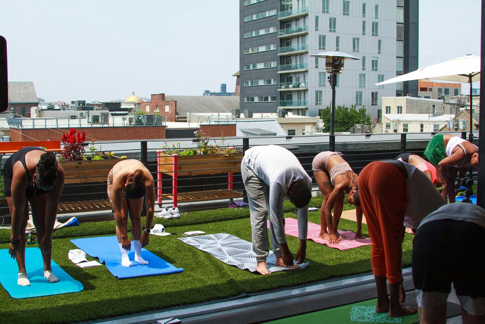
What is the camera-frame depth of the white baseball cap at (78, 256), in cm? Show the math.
Edge pixels: (67, 256), (86, 256)
Actual size across the line of sight ≈ 22.3 cm
Size in pixels = 86 − 67 = 19 px
Focal length ≈ 470 px
Depth = focal length × actual size / size in pixels = 470 × 22.3 / 19 = 551.6 cm
